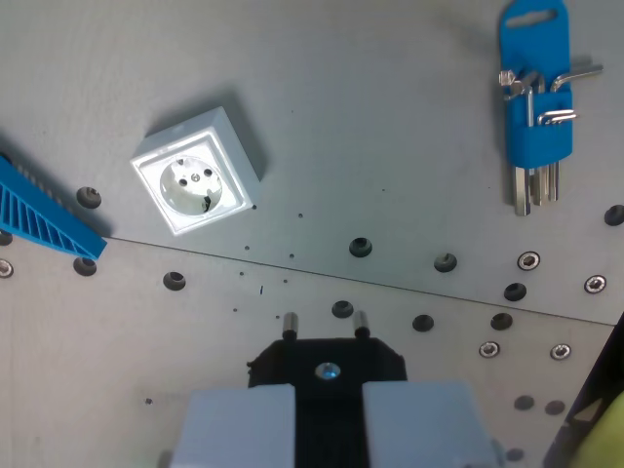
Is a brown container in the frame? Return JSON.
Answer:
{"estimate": false}
Work out how far the point at (232, 29) is from the camera's viewpoint. Report lengths in mm. Return JSON.
Answer:
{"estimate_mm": 393}
